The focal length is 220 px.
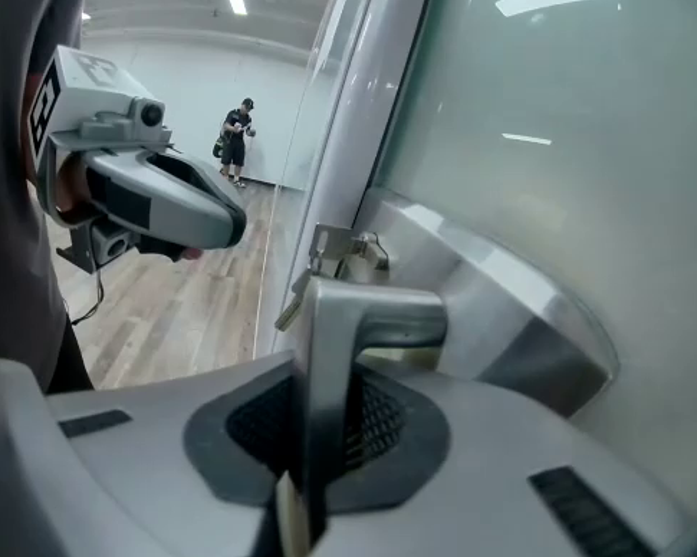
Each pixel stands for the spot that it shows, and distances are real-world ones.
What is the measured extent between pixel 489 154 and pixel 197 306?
1.70 m

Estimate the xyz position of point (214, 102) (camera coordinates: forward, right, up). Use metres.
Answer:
(2.838, -2.535, 3.348)

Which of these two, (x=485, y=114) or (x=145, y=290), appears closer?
(x=485, y=114)

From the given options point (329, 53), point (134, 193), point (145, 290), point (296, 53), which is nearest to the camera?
point (134, 193)

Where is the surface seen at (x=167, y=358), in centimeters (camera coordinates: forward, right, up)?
(101.7, -104.3, -51.9)

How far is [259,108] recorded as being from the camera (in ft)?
10.51

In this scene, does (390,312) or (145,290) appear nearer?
(390,312)

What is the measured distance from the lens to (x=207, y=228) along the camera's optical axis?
0.338ft

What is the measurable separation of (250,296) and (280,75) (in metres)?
4.40

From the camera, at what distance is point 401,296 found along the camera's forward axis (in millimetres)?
100

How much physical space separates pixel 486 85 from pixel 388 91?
0.08 metres

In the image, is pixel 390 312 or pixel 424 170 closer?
pixel 390 312

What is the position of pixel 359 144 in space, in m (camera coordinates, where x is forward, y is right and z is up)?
(0.155, 0.012, 0.108)

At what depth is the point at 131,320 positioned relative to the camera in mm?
1068

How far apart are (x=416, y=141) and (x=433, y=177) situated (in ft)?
0.12

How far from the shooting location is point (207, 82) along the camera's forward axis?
2.57 m

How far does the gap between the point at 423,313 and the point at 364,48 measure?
20.6cm

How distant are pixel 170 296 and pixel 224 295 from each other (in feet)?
1.41

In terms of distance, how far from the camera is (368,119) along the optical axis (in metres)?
0.14

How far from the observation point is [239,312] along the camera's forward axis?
4.476ft

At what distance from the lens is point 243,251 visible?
1.85 m

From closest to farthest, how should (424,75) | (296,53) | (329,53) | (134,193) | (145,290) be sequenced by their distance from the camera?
1. (134,193)
2. (424,75)
3. (329,53)
4. (145,290)
5. (296,53)

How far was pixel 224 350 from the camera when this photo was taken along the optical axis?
1150 mm
